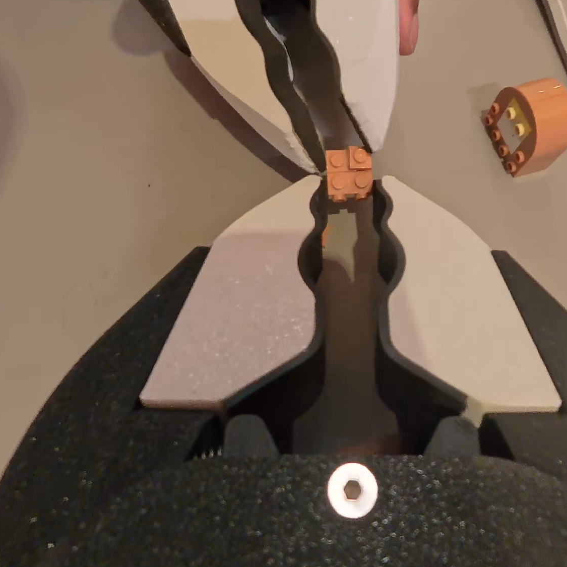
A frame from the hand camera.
Question: Which one is farther, camera-wise: the spot at (553, 439) or the spot at (96, 237)?
Answer: the spot at (96, 237)

Question: How far away does the spot at (72, 335) sit from the point where this was shot? Use centimetres.
Answer: 16.9 centimetres

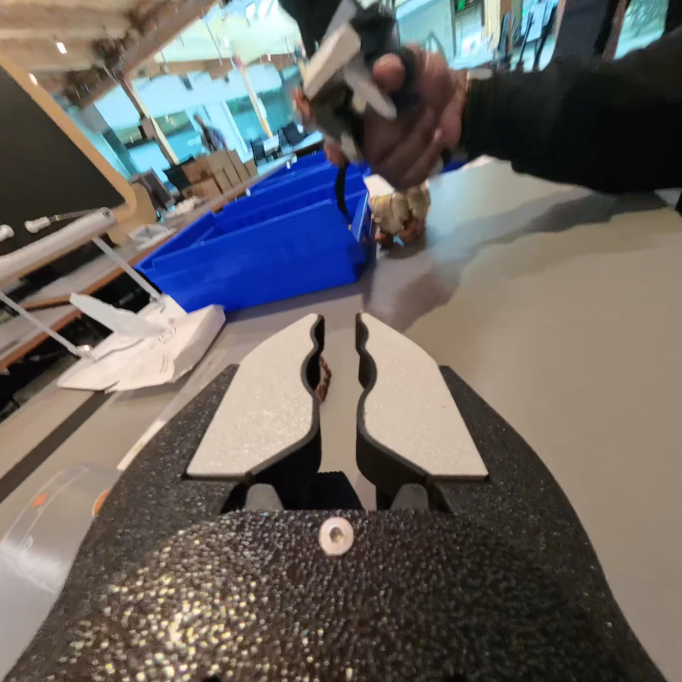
Question: Which one is farther, camera-wise: the spot at (193, 160) or the spot at (76, 26)?
Answer: the spot at (76, 26)

Question: How far away does the spot at (521, 654) sit from the point where this was shot? Use centimetres.
Answer: 3.8 centimetres

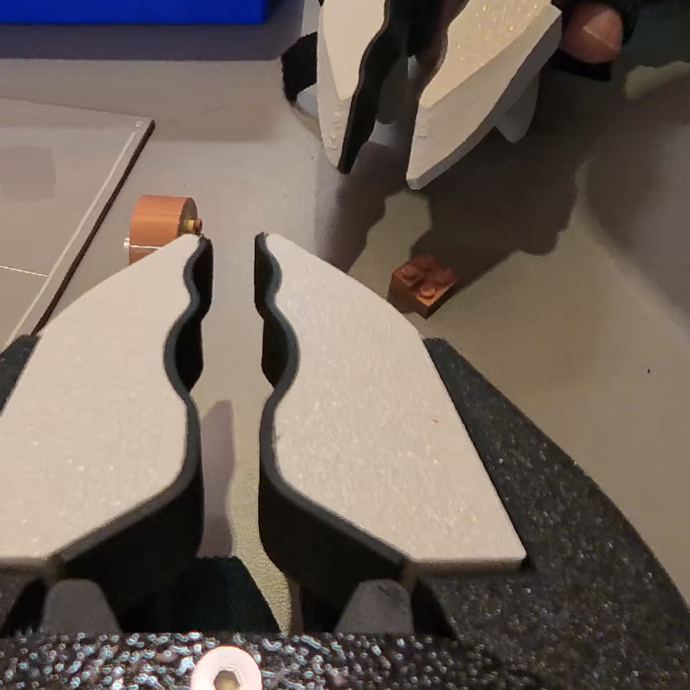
Question: Which one is farther, camera-wise: the spot at (9, 107) or the spot at (346, 416)?
Answer: the spot at (9, 107)

Question: How far away does the spot at (58, 294) sit from the point where this was shot? Use centimetres.
Answer: 19.4 centimetres

